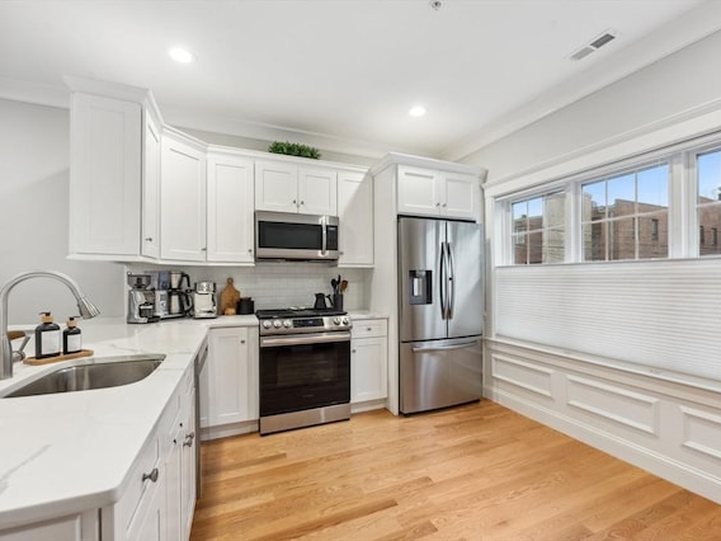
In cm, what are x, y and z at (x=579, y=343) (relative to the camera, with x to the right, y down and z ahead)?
(177, 59, 282)

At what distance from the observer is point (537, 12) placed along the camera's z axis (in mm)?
2030

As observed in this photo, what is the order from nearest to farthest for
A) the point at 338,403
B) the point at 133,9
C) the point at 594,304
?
the point at 133,9
the point at 594,304
the point at 338,403

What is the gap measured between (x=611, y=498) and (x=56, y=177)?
15.0 ft

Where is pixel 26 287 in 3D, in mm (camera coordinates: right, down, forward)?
(-2650, 137, 3008)

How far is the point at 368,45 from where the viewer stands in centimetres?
237

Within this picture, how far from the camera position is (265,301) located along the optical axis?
145 inches

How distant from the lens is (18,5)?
6.98ft

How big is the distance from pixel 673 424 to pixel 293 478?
239 centimetres

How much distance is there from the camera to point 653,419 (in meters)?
2.23

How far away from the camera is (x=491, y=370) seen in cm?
360

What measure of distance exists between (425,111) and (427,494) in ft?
9.91

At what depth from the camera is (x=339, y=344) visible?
321cm

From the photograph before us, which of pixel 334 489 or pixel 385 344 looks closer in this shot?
pixel 334 489

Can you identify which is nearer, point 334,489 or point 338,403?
point 334,489

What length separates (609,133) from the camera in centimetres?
254

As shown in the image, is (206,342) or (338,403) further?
(338,403)

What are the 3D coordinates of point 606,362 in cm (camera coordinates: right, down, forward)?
(178, 67, 252)

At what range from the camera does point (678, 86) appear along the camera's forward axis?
213 centimetres

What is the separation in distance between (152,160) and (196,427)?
1.83m

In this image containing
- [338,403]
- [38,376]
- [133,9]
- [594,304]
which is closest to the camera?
[38,376]

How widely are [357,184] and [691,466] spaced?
3.30 meters

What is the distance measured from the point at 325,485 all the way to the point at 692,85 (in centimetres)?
329
